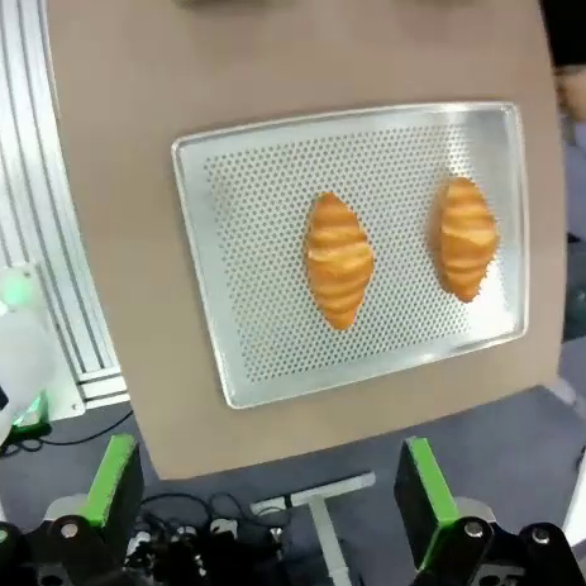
Tell me if the golden croissant located at (338, 249) would slide into a 120 millimetres opening without touching the sides.
Yes

Depth estimate for the golden croissant located at (338, 249), please. (Unit: mm) Roughly is fine. Digits only.
451

Quick question, how long is the golden croissant located at (338, 249) (mm)? Roughly is fine. Digits only.
141

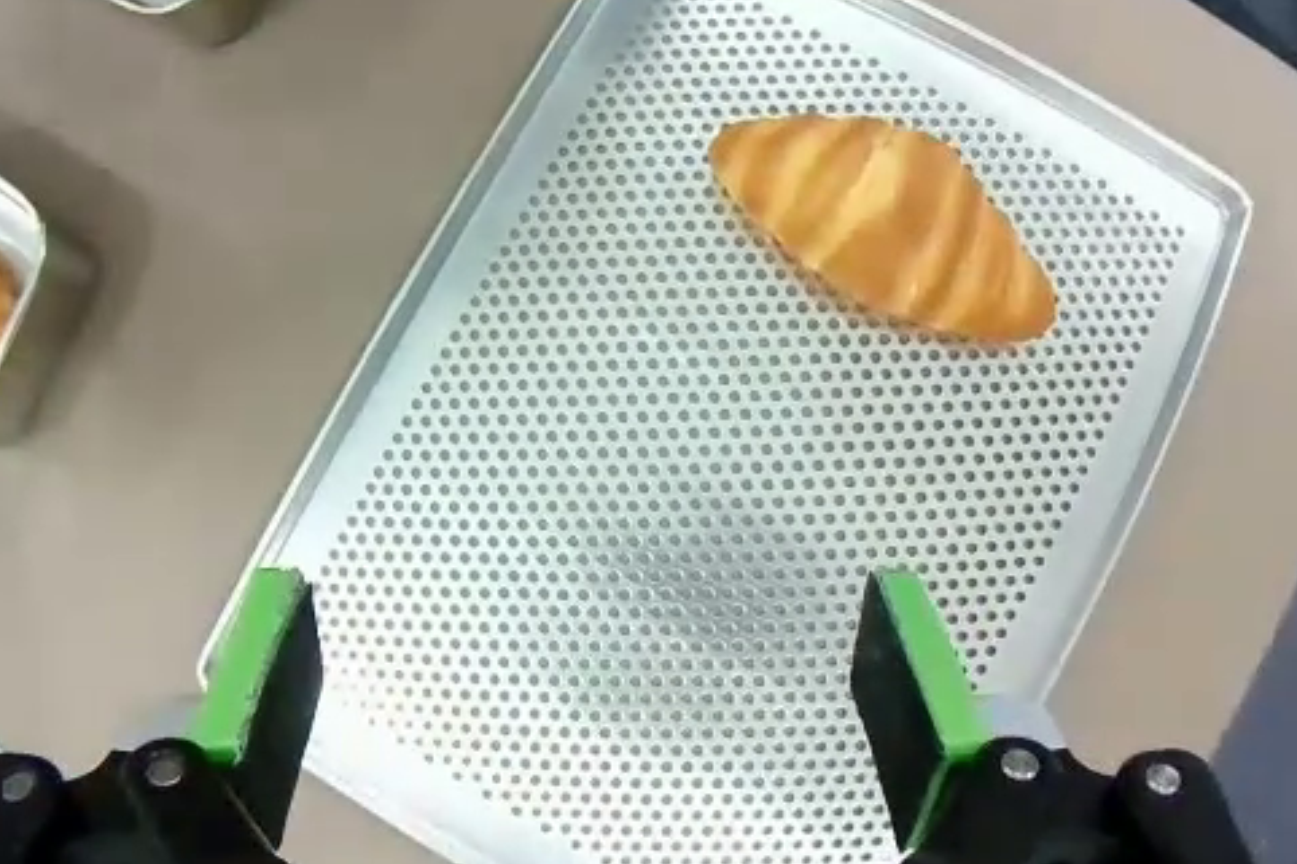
Tell me if the bread located at (867, 203) would slide into a 100 millimetres opening without touching the sides.
Yes

Depth estimate for the perforated tray located at (612, 475), please. (Unit: mm) Roughly is fine. Digits only.
380

